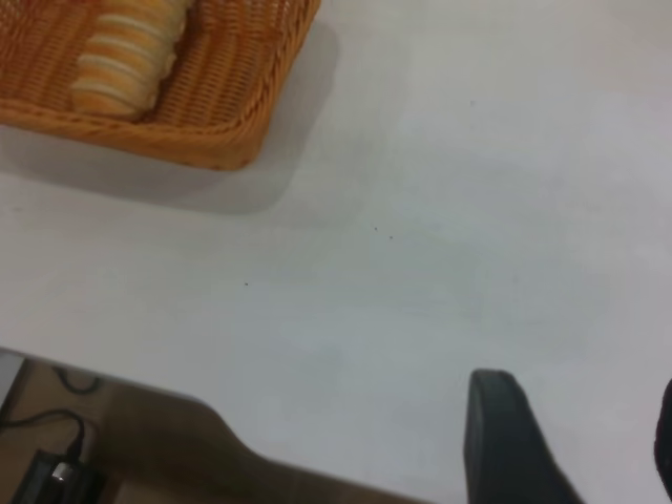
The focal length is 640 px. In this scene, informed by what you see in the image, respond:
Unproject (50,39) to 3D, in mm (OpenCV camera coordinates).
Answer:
(-236, -184, 545)

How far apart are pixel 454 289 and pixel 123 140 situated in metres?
0.24

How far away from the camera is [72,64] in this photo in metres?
0.53

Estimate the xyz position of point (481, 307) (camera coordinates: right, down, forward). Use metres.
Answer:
(0.103, 0.034, 0.437)

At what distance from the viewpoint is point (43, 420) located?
1.25 metres

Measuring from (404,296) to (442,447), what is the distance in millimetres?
103

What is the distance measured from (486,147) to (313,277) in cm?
17.0

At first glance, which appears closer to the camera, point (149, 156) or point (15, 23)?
point (149, 156)

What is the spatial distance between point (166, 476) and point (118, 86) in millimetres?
915

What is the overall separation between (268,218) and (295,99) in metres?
0.11

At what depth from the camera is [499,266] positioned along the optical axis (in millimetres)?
450

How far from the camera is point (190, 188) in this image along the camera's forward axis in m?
0.49

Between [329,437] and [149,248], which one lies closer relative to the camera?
[329,437]

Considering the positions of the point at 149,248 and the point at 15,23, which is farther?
the point at 15,23

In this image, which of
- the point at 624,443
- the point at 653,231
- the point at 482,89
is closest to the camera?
the point at 624,443

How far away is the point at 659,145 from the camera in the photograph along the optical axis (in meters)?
0.49

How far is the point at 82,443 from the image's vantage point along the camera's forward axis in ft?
4.02

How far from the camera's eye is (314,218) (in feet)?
1.55

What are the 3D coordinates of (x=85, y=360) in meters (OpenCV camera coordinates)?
(-0.165, 0.070, 0.434)

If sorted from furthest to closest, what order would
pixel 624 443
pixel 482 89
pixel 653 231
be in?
pixel 482 89
pixel 653 231
pixel 624 443

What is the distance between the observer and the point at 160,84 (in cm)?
51.4

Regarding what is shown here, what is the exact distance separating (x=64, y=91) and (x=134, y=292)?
18.7 centimetres

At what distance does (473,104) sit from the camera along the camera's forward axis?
20.13 inches
